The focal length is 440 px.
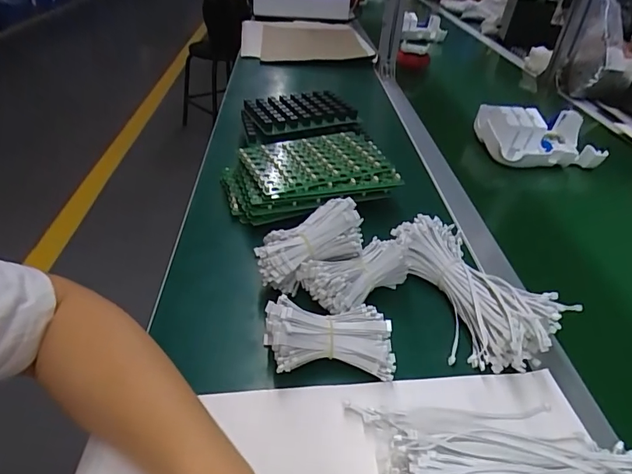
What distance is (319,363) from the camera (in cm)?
37.9

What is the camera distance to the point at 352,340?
370mm

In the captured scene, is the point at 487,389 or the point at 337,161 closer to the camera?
the point at 487,389

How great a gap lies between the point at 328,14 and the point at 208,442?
144.9 cm

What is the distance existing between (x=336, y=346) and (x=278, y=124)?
16.18 inches

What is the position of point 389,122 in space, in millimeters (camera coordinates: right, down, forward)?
(139, -217, 830)

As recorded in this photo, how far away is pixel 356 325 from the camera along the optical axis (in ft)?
1.228

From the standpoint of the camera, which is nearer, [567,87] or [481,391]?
[481,391]

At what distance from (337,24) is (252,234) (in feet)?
3.930

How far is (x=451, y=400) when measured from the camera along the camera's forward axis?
0.358 metres

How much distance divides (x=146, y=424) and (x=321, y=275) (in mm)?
192

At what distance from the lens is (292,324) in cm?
36.2

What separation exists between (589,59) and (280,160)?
84.3cm

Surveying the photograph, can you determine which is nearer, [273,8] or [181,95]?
[273,8]

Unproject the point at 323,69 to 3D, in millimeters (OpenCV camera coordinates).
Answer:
(18, -380, 992)

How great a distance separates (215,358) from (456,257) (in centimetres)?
26.2

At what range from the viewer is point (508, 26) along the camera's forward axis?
1360 mm

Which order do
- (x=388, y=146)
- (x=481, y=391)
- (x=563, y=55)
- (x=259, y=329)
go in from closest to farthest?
1. (x=481, y=391)
2. (x=259, y=329)
3. (x=388, y=146)
4. (x=563, y=55)

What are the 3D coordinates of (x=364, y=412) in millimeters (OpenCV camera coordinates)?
(38, 138, 343)

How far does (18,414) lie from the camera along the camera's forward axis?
0.629m

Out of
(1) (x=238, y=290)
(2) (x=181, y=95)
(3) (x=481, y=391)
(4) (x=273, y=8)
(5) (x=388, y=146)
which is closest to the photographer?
(3) (x=481, y=391)

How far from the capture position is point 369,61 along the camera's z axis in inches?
42.32

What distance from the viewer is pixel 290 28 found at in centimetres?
133.7
